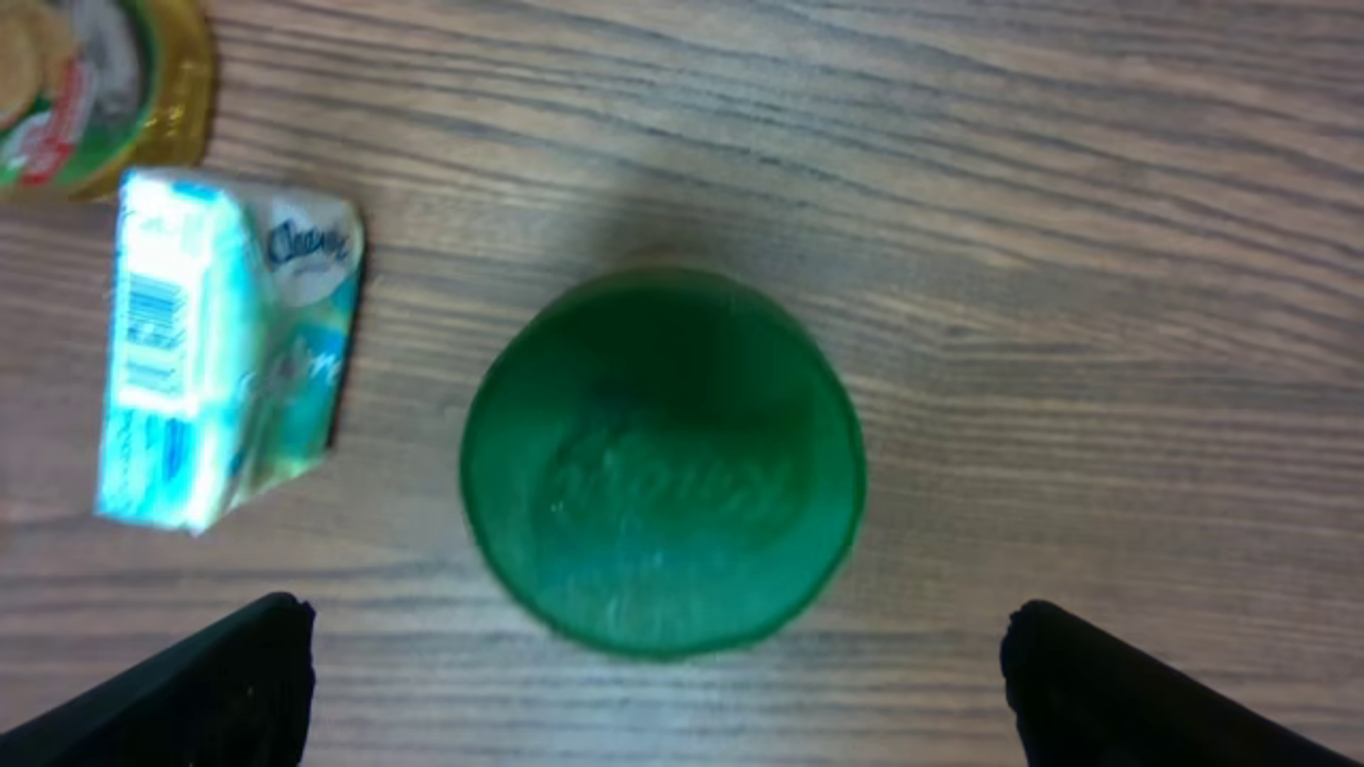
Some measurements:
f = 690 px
narrower than 4 cm, the green-lidded jar @ (666, 465)? (yes/no)
No.
Length of the teal wipes packet @ (239, 252) (centimeters)?
About 7.6 cm.
Checking: how far is the teal wipes packet @ (239, 252) from my camera right now (centimeters)?
About 13.9 cm.
Could you estimate how far the green-lidded jar @ (666, 465) is from the camera (centimeters)?
About 11.1 cm.
